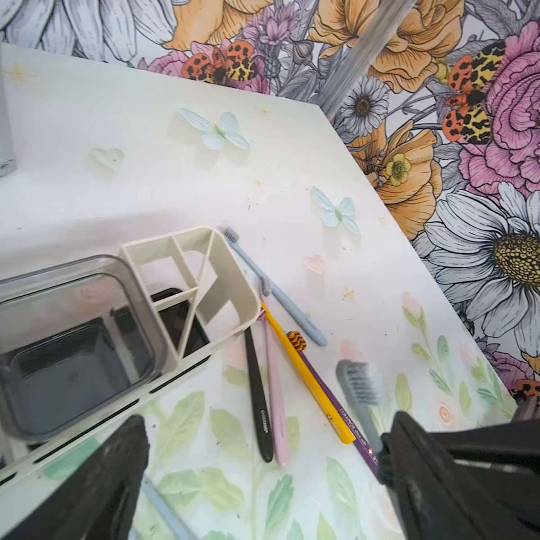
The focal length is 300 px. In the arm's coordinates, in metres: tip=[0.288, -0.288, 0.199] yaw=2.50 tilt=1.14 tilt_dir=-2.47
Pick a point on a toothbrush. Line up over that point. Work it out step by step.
Toothbrush: pixel (306, 327)
Where the gripper would land: (150, 465)
Offset right in the picture ≈ 0.155 m
Offset up in the picture ≈ 0.137 m
Picture right, in the arm's axes = (cos(yaw), sin(yaw)) = (cos(2.50), sin(2.50)) = (-0.801, 0.598)
Picture up, in the arm's axes = (-sin(yaw), cos(yaw)) = (-0.598, -0.801)
Move = offset right * picture right + offset up * picture up = 0.155 * (-0.801, 0.598) + 0.137 * (-0.598, -0.801) = (-0.206, -0.017) m
New position = tip + move = (0.288, -0.288) + (-0.206, -0.017) = (0.082, -0.305) m
Distance to move = sqrt((-0.206)^2 + (-0.017)^2) = 0.207 m
Lined up before moving (within 0.02 m)? 0.207 >= 0.02, so no
